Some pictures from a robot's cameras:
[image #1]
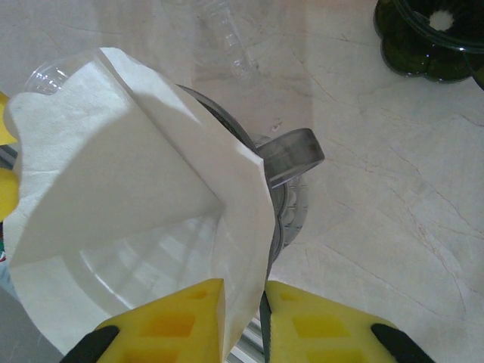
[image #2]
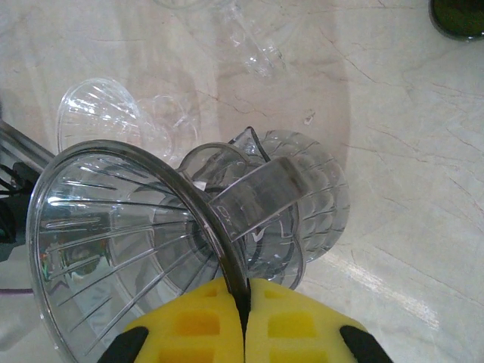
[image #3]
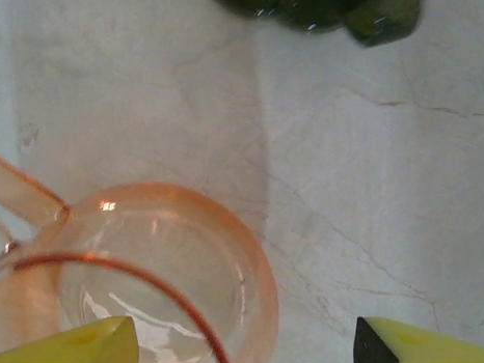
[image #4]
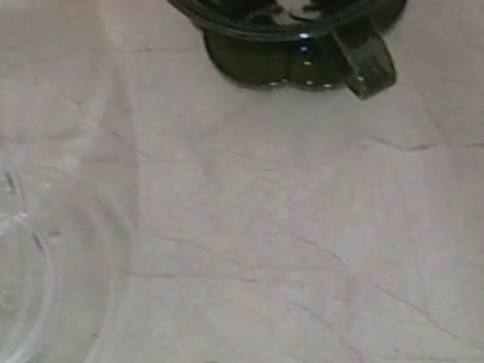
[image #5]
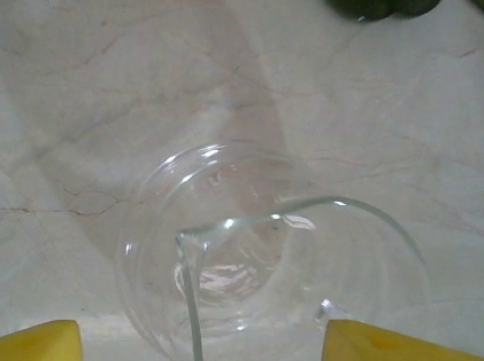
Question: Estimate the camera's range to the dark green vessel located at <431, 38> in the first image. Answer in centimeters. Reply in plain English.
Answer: The dark green vessel located at <431, 38> in the first image lies at roughly 16.0 cm from the camera.

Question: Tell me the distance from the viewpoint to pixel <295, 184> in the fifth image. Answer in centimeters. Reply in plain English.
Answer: Pixel <295, 184> in the fifth image has a depth from the camera of 23.3 cm.

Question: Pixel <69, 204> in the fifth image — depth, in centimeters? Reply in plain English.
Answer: Seen from the camera, pixel <69, 204> in the fifth image lies at a depth of 19.5 cm.

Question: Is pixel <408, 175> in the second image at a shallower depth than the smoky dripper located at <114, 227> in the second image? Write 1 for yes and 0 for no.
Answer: 0

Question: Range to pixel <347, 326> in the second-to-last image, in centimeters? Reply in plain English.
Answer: Pixel <347, 326> in the second-to-last image appears at a camera distance of 29.3 cm.

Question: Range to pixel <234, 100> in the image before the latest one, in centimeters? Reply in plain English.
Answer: In camera coordinates, pixel <234, 100> in the image before the latest one has a depth of 31.9 cm.

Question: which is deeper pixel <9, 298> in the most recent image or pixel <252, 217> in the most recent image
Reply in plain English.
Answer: In terms of distance to the camera, between pixel <9, 298> in the most recent image and pixel <252, 217> in the most recent image the larger belongs to pixel <252, 217> in the most recent image.

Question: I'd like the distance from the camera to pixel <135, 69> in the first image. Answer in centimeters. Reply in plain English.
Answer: The camera sees pixel <135, 69> in the first image at a depth of 9.2 cm.

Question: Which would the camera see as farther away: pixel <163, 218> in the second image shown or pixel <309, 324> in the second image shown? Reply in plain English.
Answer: Of pixel <163, 218> in the second image shown and pixel <309, 324> in the second image shown, the one farther from the camera is pixel <163, 218> in the second image shown.

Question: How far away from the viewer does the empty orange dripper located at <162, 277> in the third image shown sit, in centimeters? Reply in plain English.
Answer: From where the picture was taken, the empty orange dripper located at <162, 277> in the third image shown is about 17.6 cm away.

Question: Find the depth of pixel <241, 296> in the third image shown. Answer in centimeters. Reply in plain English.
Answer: The camera is separated from pixel <241, 296> in the third image shown by 17.6 cm.

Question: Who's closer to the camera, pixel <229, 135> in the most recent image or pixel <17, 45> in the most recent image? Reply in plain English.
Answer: When pixel <229, 135> in the most recent image and pixel <17, 45> in the most recent image are compared by distance to the camera, the closer is pixel <17, 45> in the most recent image.

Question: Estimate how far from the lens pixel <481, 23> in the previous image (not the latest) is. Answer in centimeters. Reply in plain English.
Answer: The camera sees pixel <481, 23> in the previous image (not the latest) at a depth of 30.9 cm.

